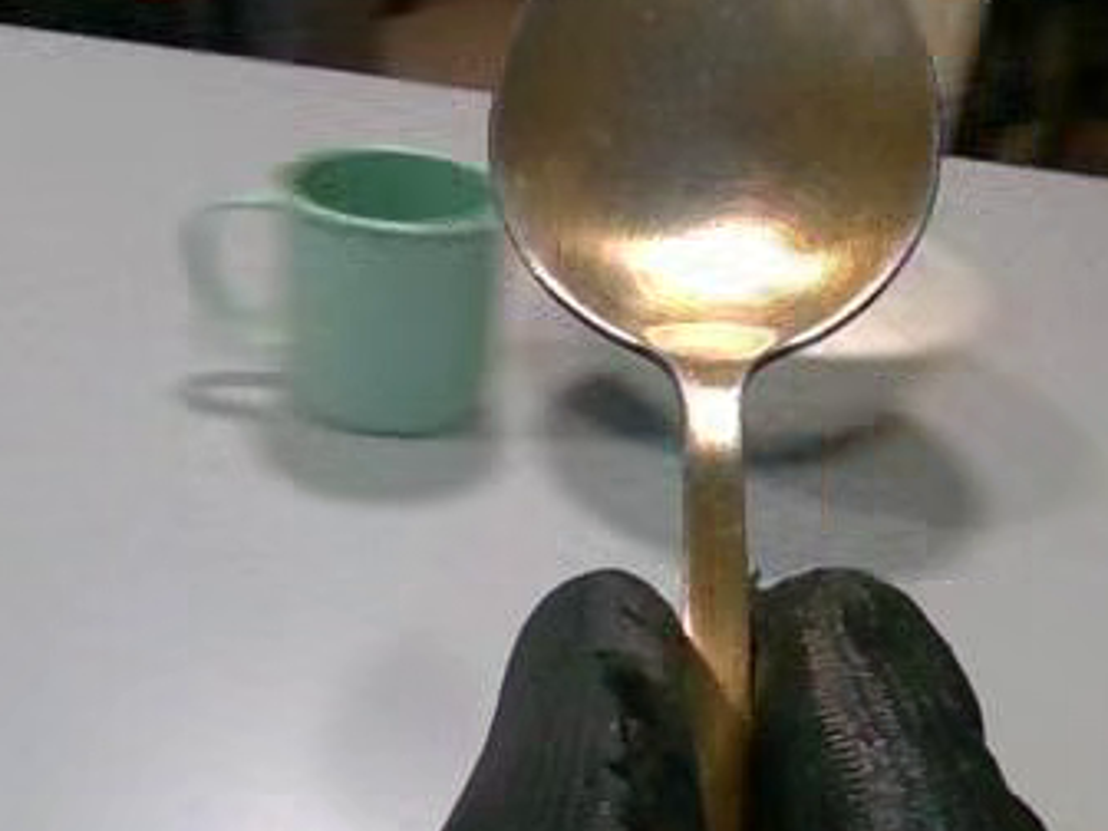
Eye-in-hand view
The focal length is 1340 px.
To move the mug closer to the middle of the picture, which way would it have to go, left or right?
right
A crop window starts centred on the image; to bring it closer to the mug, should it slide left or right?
left
